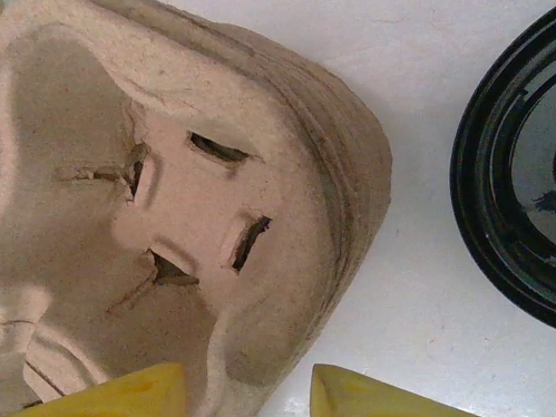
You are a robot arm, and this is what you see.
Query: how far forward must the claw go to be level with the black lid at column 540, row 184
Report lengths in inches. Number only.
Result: 1.9
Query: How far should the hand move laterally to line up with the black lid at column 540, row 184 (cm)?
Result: right 8.3
